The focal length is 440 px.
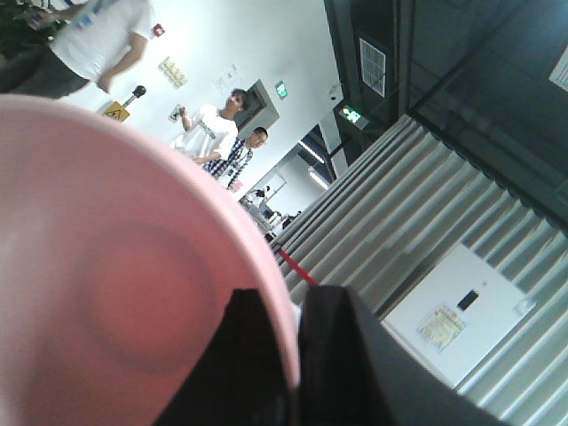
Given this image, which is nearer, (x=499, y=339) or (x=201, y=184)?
(x=201, y=184)

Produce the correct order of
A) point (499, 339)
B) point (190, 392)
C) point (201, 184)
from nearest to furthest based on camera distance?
point (190, 392), point (201, 184), point (499, 339)

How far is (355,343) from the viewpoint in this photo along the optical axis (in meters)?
0.091

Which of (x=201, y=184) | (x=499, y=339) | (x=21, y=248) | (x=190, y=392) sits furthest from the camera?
(x=499, y=339)

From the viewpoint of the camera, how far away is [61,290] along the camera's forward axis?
149 mm

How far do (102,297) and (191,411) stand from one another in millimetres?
92

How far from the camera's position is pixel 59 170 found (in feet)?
0.410

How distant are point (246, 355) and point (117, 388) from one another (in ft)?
0.275

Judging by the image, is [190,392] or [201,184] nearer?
[190,392]

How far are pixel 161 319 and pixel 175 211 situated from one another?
1.56 inches

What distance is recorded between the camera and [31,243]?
14.1cm

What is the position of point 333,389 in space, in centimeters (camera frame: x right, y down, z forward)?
(1.0, 3.5, 8.3)

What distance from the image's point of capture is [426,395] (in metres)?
0.073

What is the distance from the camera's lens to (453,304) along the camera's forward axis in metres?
2.898

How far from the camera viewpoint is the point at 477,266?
300.5 centimetres

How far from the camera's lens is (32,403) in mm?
144

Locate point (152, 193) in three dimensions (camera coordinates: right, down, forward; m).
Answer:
(-0.040, -0.003, 0.134)

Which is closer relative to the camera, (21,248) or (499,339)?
(21,248)

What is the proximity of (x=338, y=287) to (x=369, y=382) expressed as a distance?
32mm

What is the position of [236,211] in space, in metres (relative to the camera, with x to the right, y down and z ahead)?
(-0.011, 0.002, 0.103)

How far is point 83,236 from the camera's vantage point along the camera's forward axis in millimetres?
147

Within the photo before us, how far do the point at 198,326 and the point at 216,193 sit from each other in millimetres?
70

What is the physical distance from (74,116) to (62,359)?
3.73 inches
